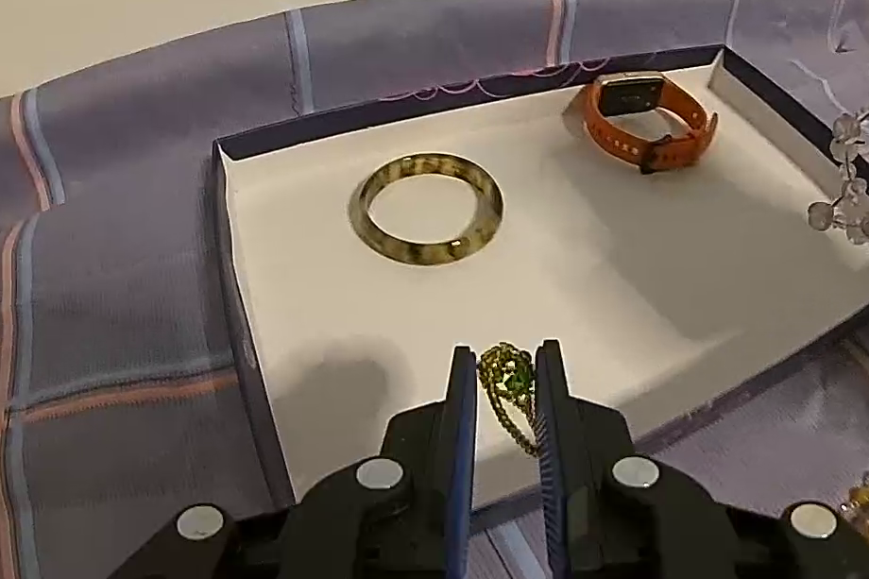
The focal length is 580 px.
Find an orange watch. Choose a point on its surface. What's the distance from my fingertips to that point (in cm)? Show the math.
Where the fingertips would meet: at (499, 371), depth ≈ 13.1 cm
Orange watch: at (638, 89), depth ≈ 30.9 cm
Ahead = object depth - fingertip depth = 30.9 - 13.1 = 17.8 cm
Right of the fingertips ≈ 7.6 cm
Down from the fingertips ≈ -10.7 cm
Distance = √(ahead² + right² + down²) = √(17.8² + 7.6² + (-10.7)²) = 22.1 cm
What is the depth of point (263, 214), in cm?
24.4
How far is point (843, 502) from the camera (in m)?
0.164
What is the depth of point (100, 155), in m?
0.268
